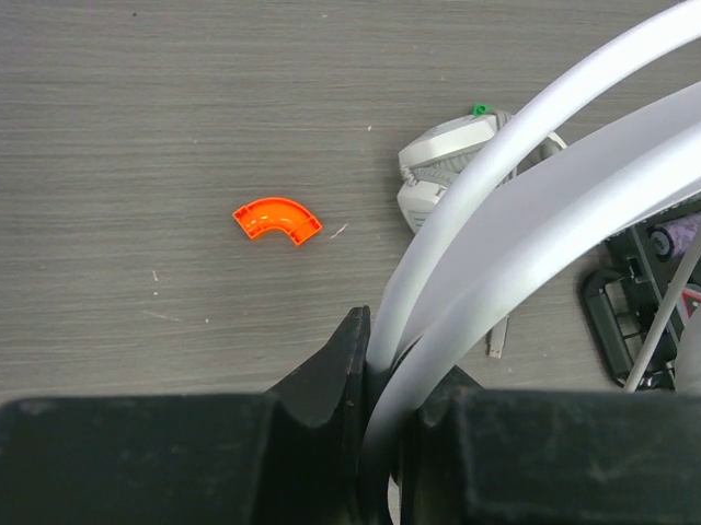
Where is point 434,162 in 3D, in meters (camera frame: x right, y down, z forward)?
(0.080, -0.095, 0.443)

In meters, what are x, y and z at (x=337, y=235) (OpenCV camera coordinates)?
(-0.012, -0.028, 0.505)

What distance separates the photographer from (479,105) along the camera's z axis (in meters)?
0.532

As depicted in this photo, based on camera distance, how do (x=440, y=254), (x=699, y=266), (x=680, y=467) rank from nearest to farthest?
(x=680, y=467) → (x=440, y=254) → (x=699, y=266)

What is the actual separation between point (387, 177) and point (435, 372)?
458 mm

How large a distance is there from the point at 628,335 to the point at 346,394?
52.2cm

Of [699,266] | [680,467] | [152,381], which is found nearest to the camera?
[680,467]

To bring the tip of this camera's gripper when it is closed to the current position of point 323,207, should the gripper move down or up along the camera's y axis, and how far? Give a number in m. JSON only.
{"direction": "up", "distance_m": 0.078}

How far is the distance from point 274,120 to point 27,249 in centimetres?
26.9

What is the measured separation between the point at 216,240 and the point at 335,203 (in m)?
0.128

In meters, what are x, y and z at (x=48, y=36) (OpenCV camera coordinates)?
(-0.310, -0.234, 0.512)

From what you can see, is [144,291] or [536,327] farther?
[536,327]

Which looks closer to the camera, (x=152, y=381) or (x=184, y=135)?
(x=152, y=381)

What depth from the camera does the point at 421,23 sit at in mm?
564

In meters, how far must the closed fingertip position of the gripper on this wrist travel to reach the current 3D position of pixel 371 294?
0.349

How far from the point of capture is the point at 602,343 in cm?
49.9

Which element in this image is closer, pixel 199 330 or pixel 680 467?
pixel 680 467

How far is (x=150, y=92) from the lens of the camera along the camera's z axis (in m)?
0.512

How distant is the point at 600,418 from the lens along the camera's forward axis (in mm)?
32

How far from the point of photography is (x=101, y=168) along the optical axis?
49.3 centimetres

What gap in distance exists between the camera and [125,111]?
1.660 feet

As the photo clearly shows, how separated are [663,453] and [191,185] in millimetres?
512

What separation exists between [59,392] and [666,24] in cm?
51.8

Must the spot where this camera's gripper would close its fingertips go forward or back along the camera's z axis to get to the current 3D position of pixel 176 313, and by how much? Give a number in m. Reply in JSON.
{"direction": "forward", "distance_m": 0.325}

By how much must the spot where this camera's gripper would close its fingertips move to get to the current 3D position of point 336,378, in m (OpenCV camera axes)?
(-0.012, 0.004, -0.057)

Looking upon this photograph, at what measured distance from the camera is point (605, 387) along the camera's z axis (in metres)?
0.503

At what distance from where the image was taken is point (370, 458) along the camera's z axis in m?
0.086
